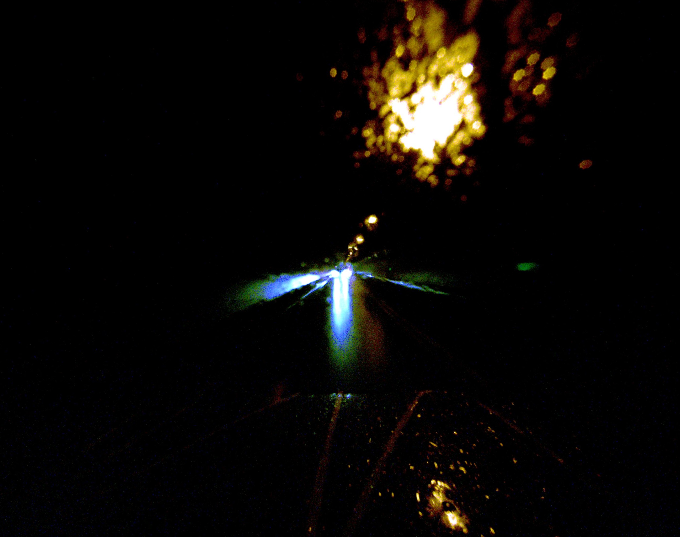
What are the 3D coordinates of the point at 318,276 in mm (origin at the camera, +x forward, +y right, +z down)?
(33303, -3184, 741)

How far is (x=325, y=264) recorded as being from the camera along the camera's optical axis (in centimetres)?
4911

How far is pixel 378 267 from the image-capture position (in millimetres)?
45041

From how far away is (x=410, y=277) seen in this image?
78.8 ft

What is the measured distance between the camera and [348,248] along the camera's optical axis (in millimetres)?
38823

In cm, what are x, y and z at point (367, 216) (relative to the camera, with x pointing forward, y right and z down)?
(1523, 170, -345)

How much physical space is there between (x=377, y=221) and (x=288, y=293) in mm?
7787

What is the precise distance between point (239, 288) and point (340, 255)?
58.6 m

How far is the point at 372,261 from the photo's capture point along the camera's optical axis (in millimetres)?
55069

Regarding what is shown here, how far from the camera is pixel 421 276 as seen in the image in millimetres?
20643

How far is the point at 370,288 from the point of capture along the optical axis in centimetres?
2069

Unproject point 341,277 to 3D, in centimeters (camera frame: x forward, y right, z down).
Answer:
(4001, 7, 111)

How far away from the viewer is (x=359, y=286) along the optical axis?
23.2 m

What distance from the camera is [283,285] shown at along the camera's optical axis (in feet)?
46.1
